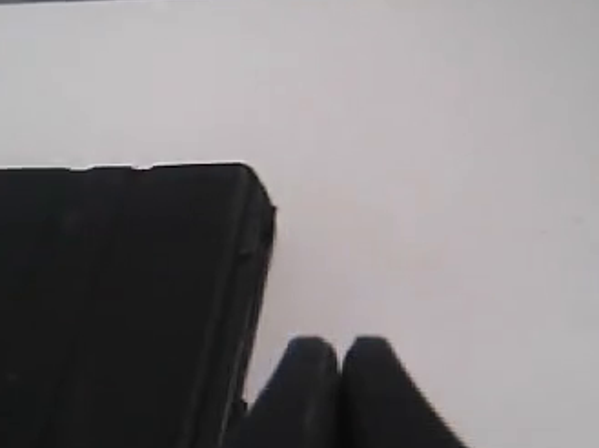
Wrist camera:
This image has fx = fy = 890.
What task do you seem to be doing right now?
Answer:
I seem to be moving my gripper near a large dark object, but the exact task isn't clear from this one view.
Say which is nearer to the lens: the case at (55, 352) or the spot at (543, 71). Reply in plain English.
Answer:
The case at (55, 352) is closer.
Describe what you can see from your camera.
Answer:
A large dark, box-like object with a rounded corner fills the lower left of the view. Behind it is a plain, pale, slightly pinkish surface. Two dark gripper fingertips reach up from the bottom edge, and the image is somewhat blurry.
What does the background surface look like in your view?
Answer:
A plain, pale, pinkish-white surface
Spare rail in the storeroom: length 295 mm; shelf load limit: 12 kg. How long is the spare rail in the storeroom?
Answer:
The spare rail in the storeroom is 295 mm long.
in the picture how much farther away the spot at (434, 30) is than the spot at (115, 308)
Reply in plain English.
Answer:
That's about 5.9 inches.
